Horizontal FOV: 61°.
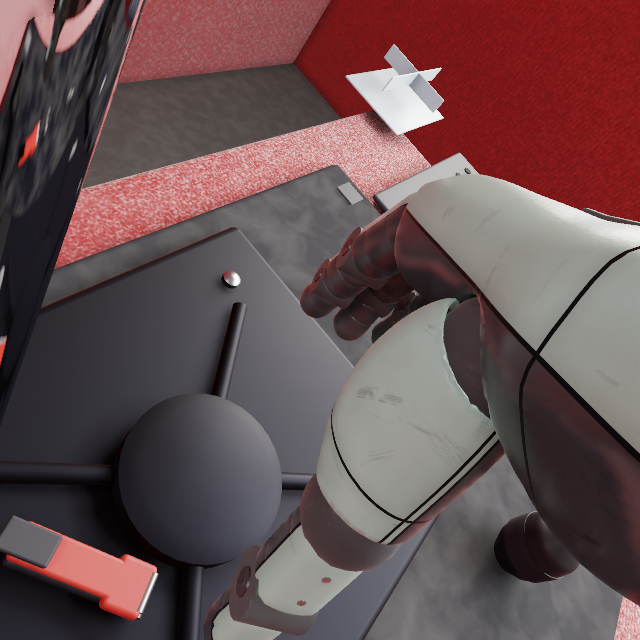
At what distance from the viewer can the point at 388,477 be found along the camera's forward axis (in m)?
0.095

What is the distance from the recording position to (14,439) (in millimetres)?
402

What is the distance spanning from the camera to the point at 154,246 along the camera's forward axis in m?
0.589

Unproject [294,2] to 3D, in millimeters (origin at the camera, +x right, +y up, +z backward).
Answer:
(-96, 1201, -2073)

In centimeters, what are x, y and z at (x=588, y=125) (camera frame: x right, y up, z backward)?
(93.2, 67.5, -190.3)

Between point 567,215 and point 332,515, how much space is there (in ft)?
0.226

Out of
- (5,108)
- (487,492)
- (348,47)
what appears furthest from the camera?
(348,47)

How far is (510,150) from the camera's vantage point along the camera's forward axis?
6.832 feet

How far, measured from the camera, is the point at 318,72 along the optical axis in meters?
2.400

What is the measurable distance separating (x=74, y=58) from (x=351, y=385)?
0.257 feet

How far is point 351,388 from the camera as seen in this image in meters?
0.100

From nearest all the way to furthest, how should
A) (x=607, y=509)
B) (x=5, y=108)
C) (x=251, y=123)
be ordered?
(x=607, y=509) < (x=5, y=108) < (x=251, y=123)

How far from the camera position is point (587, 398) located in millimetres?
62

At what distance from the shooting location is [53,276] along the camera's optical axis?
0.509 meters

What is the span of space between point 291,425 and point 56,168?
44.1 centimetres

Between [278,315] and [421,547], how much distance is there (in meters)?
0.290

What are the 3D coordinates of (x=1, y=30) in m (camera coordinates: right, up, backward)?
(-0.053, 0.048, -0.091)

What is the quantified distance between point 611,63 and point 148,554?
6.654ft

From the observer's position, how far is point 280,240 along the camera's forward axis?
27.69 inches

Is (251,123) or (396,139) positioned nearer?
(396,139)

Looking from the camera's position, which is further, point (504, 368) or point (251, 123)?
point (251, 123)

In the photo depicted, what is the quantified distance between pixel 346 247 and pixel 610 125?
80.70 inches

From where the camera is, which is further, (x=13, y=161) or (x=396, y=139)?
(x=396, y=139)
